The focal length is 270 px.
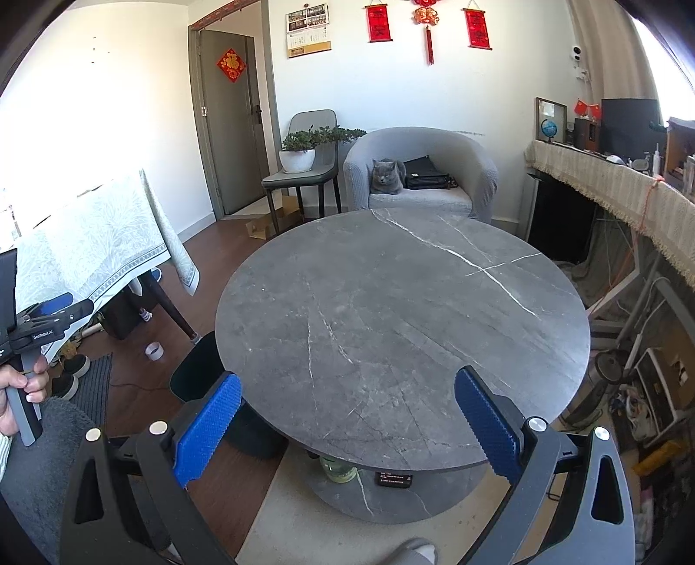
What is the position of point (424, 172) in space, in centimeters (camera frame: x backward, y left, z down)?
(-130.7, -42.0, -65.7)

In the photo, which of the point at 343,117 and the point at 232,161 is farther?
the point at 232,161

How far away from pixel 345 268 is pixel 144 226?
0.613m

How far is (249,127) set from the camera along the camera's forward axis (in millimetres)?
2330

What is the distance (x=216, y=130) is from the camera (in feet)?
6.481

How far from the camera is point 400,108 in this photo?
1.369 m

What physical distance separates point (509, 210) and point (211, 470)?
2065mm

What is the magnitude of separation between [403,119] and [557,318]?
5.361ft

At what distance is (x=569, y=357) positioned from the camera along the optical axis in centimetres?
18.8

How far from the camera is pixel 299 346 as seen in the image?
0.797 feet

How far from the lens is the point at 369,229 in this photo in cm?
44.8

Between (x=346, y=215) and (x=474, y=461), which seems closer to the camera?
(x=474, y=461)

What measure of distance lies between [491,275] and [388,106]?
62.30 inches

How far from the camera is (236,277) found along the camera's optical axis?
355 millimetres

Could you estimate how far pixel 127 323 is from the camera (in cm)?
102.8

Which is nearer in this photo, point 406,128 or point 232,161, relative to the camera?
point 406,128

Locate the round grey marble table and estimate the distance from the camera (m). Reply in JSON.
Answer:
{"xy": [405, 321], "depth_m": 0.259}

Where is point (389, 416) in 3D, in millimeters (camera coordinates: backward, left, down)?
(-177, -31, 89)
